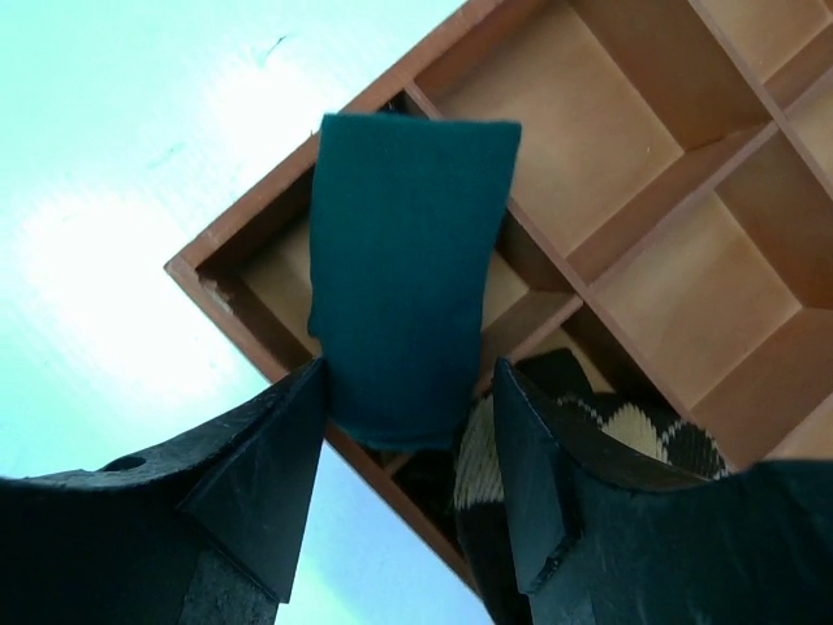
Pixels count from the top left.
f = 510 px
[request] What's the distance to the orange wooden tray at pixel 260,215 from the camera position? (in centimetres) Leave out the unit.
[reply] 14.8
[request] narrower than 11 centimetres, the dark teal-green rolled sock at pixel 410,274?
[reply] Yes
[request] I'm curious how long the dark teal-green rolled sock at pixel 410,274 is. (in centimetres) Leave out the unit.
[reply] 8.9
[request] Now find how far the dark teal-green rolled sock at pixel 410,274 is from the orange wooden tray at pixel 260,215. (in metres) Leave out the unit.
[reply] 0.050
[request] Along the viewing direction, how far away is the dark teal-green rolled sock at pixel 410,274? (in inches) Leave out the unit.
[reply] 5.2
